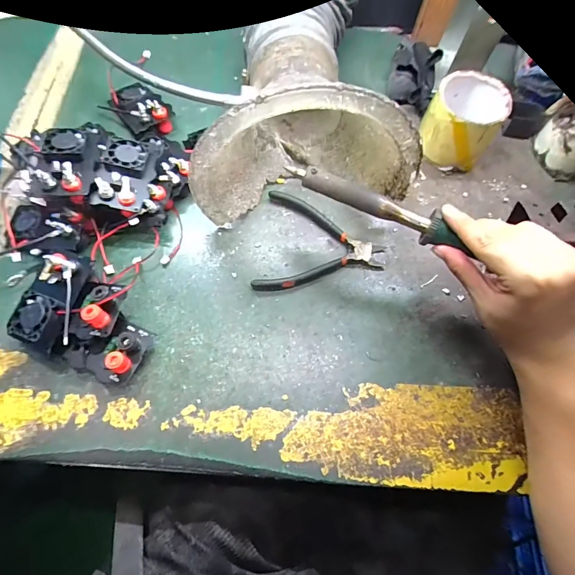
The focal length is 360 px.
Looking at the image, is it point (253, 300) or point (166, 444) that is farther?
point (253, 300)

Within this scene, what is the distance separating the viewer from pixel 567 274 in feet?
0.84

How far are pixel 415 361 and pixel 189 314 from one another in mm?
234

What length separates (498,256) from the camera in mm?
274

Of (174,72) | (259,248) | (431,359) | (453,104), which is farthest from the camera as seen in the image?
(174,72)

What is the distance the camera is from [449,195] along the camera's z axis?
1.441 ft

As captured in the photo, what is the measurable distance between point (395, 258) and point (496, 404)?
0.573 ft

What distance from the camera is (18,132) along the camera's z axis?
45.6cm

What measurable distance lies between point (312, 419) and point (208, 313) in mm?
147

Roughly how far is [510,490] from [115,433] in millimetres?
356

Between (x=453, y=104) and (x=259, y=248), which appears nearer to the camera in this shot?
(x=259, y=248)

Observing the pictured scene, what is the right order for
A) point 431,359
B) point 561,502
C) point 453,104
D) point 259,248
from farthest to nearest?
point 453,104, point 259,248, point 431,359, point 561,502

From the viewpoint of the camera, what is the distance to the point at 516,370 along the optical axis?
0.30m

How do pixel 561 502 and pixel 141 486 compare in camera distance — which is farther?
pixel 141 486

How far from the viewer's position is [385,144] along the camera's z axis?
1.149 feet

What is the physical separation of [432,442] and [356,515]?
178 mm

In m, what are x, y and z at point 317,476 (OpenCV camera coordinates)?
(0.026, 0.167, 0.321)

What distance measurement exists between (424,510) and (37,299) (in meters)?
0.49

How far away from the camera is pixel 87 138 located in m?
0.38

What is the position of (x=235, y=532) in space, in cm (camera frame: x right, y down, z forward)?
(-5.0, 23.8, 35.3)

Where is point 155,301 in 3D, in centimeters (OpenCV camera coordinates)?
(-13.7, 1.5, 37.8)

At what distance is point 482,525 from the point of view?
0.42 metres

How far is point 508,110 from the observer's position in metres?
0.40
